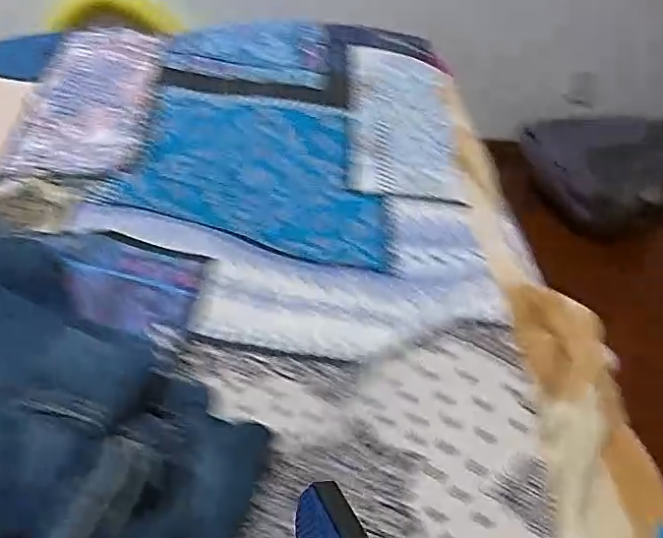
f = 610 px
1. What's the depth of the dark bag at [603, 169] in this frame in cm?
approx. 134.3 cm
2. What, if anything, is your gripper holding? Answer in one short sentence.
Your gripper doesn't appear to be holding anything.
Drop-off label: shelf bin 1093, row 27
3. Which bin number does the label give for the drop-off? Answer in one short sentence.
The label gives bin 1093.
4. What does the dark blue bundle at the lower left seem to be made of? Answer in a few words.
Fabric, possibly denim
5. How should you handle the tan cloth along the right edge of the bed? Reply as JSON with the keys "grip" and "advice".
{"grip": "gentle pinch on a fold", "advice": "lift slowly so it doesn't drag the covers along with it"}
